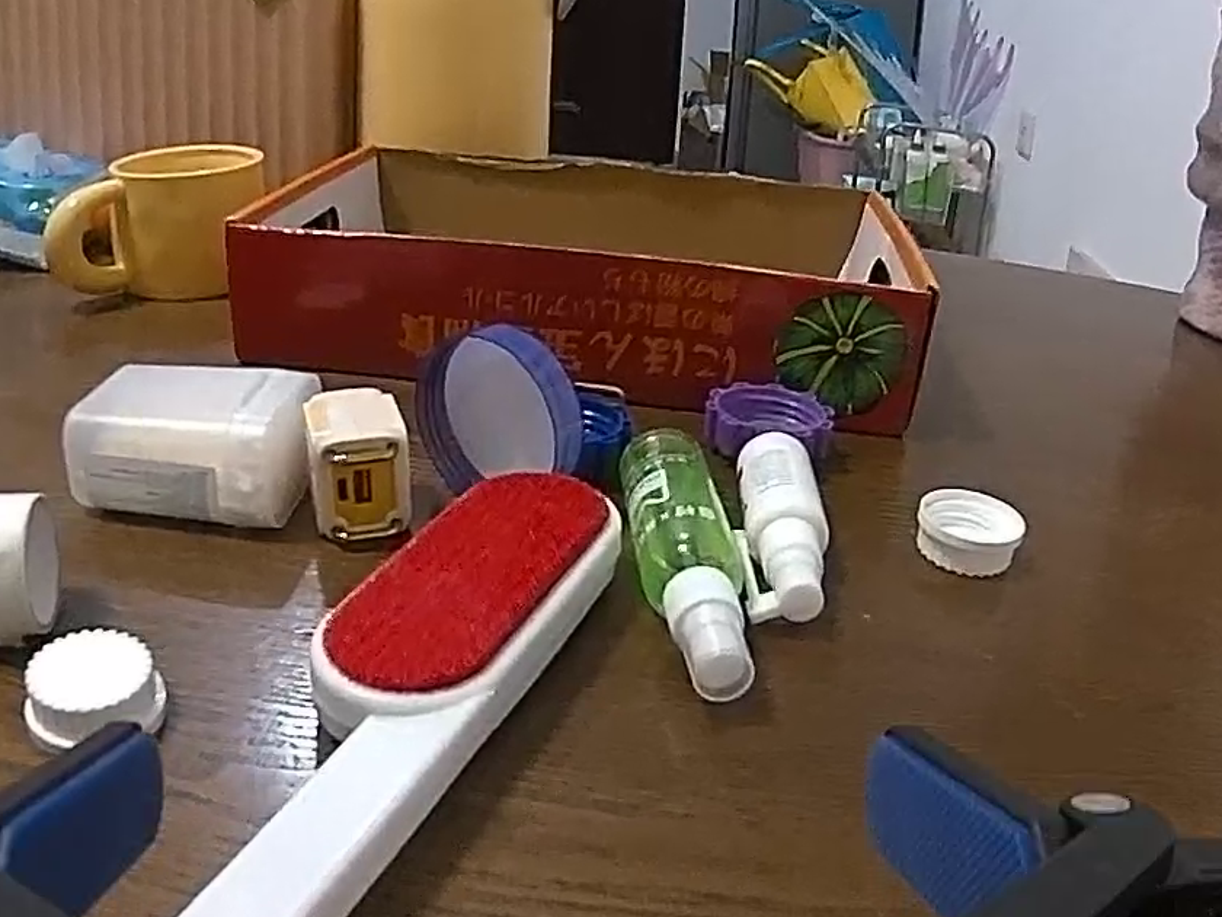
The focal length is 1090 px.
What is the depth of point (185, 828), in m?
0.249
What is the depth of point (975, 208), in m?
2.096
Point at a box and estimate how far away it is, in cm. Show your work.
Position in the image: (664, 286)
Endpoints: (227, 239), (933, 319)
Size in pixels = sqrt((933 - 227)**2 + (319 - 239)**2) = 711 px
Actual size ~ 32.3 cm
Distance from the camera = focal length * actual size / size in pixels = 1090 * 32.3 / 711 = 49.5 cm
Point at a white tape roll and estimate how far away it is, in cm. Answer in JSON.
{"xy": [2, 534], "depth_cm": 29.2}
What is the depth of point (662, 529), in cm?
33.8
